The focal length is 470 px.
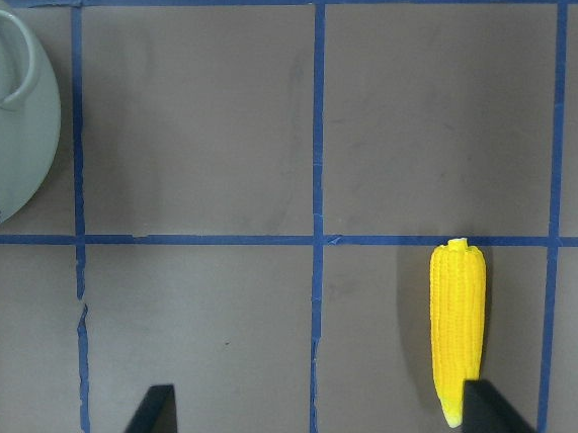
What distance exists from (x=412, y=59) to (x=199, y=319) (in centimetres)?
33.7

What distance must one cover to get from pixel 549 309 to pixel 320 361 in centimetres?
24.0

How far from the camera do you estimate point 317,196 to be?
475 millimetres

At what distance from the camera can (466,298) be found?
0.436 metres

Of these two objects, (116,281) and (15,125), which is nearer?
(15,125)

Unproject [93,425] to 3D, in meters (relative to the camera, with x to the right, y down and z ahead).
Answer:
(-0.209, 0.224, 0.495)

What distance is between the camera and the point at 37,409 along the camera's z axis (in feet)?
1.620

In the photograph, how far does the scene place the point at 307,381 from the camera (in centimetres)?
49.0

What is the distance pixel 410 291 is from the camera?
482mm

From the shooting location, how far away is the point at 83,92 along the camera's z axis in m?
0.468

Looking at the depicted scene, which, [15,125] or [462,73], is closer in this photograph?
[15,125]

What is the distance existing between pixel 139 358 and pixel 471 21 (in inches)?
18.75

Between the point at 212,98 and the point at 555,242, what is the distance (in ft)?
1.224

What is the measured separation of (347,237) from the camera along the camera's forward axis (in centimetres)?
47.7

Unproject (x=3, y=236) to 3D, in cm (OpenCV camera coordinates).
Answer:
(-29.5, 2.0, 48.0)

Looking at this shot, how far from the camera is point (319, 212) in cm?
47.6

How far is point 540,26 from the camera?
460mm

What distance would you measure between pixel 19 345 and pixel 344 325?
13.51 inches

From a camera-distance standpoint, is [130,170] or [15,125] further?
[130,170]

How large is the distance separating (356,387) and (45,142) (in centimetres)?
38.6

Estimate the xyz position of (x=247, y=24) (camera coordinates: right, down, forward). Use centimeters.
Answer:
(-4.1, -18.8, 46.2)
